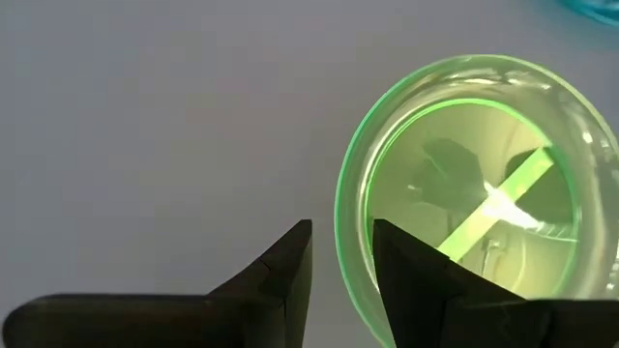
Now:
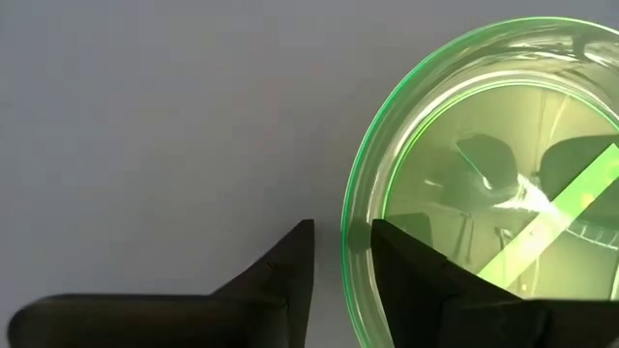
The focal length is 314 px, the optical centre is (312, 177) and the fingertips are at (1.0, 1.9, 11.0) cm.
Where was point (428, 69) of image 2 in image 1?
[397, 93]
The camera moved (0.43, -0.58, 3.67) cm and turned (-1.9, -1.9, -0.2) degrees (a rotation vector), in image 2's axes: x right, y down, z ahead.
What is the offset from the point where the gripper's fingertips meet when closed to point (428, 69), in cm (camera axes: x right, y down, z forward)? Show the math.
Match in image 1: (397, 93)
Lens distortion: small
With the camera's turn undone = (397, 93) rotated by (1.9, 1.9, 0.2) degrees = (409, 81)
Parallax in x = 409 − 428 = -19 px
Pixels from centre = 409 − 312 = 97 px
Depth = (focal length × move right − pixels from centre × move ahead) ÷ parallax = (314 × 0.43 − 97 × 3.67) ÷ (-19) = (135.02 − 355.99) ÷ (-19) = -220.97 ÷ (-19) = 11.6 cm
Right of the camera = (x − centre x) × depth ÷ focal length = (428 − 312) × 11.6 ÷ 314 = 4.3 cm
Down from the camera = (y − centre y) × depth ÷ focal length = (69 − 177) × 11.6 ÷ 314 = -4.0 cm
Offset = (right, down, depth) − fingertips = (4.3, -4.0, 11.6) − (1.0, 1.9, 11.0) = (3.3, -5.9, 0.6) cm
Between the fingers? no
